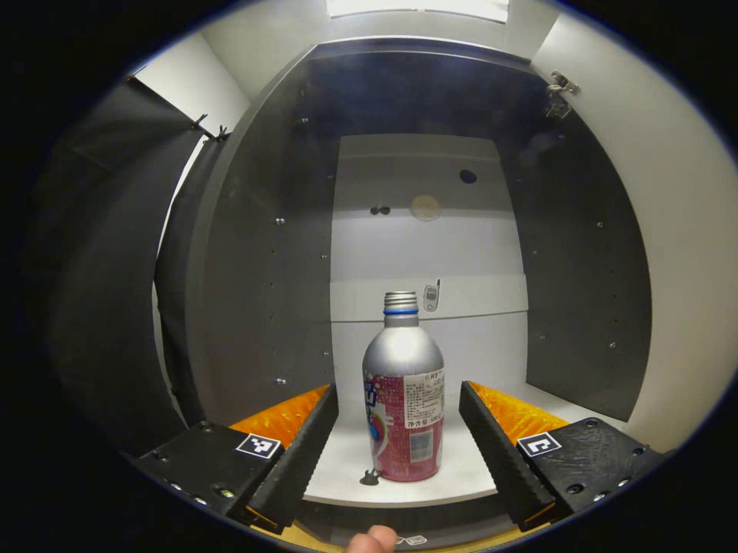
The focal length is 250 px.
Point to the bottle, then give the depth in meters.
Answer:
(403, 399), 0.141 meters

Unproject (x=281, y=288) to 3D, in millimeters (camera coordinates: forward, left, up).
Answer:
(227, 85, -13)

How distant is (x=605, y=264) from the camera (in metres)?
0.178

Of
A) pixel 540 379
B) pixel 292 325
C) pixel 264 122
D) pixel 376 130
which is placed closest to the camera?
pixel 264 122

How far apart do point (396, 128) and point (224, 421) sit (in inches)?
23.20

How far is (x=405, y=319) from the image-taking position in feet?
0.540

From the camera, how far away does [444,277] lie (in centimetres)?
40.2

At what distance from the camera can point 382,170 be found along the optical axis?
44.3 centimetres

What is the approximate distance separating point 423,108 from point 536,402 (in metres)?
0.620

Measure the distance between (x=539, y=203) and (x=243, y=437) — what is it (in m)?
0.455

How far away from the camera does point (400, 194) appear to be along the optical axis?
0.432m

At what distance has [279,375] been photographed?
0.644 ft

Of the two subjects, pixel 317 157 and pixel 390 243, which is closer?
pixel 317 157

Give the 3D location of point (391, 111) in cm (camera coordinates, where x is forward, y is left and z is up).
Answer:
(37.6, -3.0, 36.4)

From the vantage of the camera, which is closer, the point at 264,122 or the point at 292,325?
the point at 264,122

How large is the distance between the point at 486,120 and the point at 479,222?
0.851 ft

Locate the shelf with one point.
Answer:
[468,476]

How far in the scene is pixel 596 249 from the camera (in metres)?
0.191

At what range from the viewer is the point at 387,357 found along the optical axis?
0.152 m
